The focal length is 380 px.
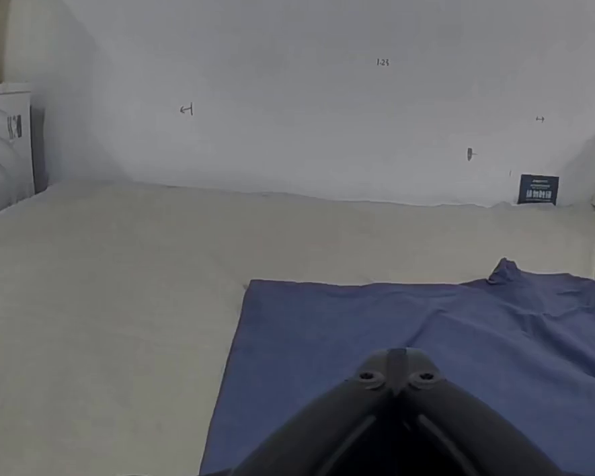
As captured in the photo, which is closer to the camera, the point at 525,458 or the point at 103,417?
the point at 525,458

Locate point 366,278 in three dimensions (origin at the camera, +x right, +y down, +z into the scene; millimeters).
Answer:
(121, 74, 677)

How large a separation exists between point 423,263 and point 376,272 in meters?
0.114

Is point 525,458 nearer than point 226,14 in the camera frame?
Yes

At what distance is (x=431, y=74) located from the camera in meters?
1.128

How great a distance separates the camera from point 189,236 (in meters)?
0.827

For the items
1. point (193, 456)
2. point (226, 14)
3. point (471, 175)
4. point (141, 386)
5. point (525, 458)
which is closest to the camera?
point (525, 458)

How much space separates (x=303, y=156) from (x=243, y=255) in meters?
0.596

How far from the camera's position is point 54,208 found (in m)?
0.928

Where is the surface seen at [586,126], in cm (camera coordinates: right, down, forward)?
(109.9, -41.2, 113.1)

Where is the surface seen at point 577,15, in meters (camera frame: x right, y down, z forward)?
(1.017, -0.830, 0.984)

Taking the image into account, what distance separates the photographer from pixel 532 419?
340 mm

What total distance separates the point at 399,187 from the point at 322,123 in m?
0.340

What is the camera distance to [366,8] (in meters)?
1.072

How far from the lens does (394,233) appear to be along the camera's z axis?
91.0 cm

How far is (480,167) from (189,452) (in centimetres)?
124.5

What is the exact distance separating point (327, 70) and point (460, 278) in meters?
0.811

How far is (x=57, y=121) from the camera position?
127.6 centimetres

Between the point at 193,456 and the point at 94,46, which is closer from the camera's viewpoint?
the point at 193,456

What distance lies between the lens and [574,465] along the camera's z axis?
27.1 centimetres

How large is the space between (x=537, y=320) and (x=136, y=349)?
57.5cm

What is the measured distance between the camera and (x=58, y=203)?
964 millimetres

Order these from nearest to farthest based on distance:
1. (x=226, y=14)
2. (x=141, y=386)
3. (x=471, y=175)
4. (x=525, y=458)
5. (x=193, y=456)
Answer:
(x=525, y=458) < (x=193, y=456) < (x=141, y=386) < (x=226, y=14) < (x=471, y=175)
